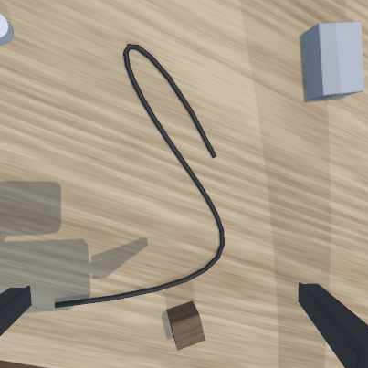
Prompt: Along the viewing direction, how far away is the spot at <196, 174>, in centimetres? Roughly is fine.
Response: Estimated at 31 cm.

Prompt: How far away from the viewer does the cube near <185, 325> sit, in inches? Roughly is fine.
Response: Depth: 12 in.

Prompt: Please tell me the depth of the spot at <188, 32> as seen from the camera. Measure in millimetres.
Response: 298 mm, roughly.

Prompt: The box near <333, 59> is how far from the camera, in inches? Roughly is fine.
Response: Depth: 12 in.

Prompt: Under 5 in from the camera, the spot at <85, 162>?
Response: no

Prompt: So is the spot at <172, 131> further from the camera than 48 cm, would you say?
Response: no

